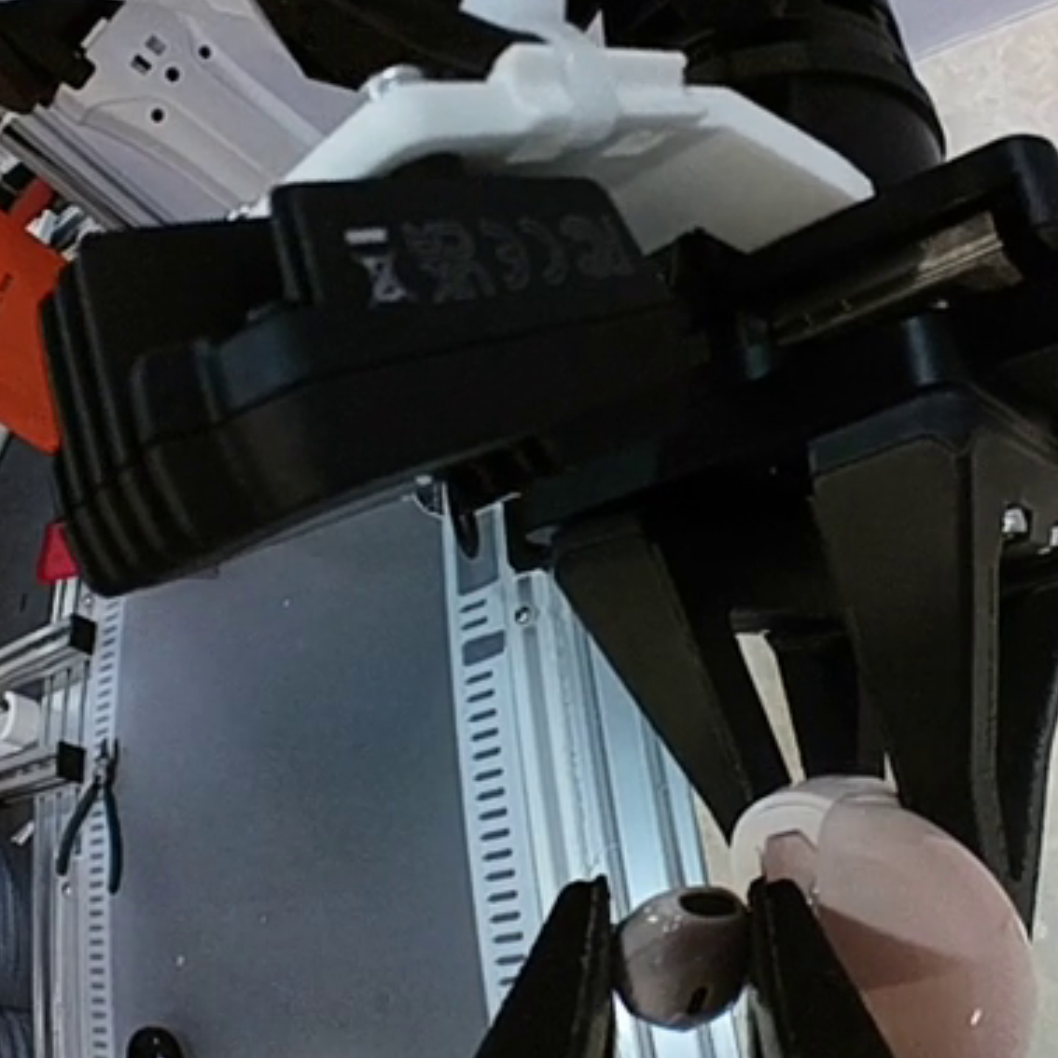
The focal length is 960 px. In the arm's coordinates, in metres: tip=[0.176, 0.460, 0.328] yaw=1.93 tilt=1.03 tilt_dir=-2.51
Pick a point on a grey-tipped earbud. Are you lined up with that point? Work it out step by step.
Grey-tipped earbud: at (684, 939)
Going straight down, the gripper lands at: (678, 922)
Gap right in the picture ≈ 0.003 m
Gap up in the picture ≈ -0.002 m
Picture right, in the arm's axes = (cos(yaw), sin(yaw)) = (cos(1.93), sin(1.93)) = (-0.352, 0.936)
Picture up, in the arm's axes = (-sin(yaw), cos(yaw)) = (-0.936, -0.352)
Move = gap right × picture right + gap up × picture up = 0.003 × (-0.352, 0.936) + (-0.002) × (-0.936, -0.352) = (0.001, 0.004) m
New position = tip + move = (0.176, 0.460) + (0.001, 0.004) = (0.177, 0.464) m
Length of the move = √(0.001² + 0.004²) = 0.004 m
Lined up (within 0.02 m)? 0.004 < 0.02, so yes
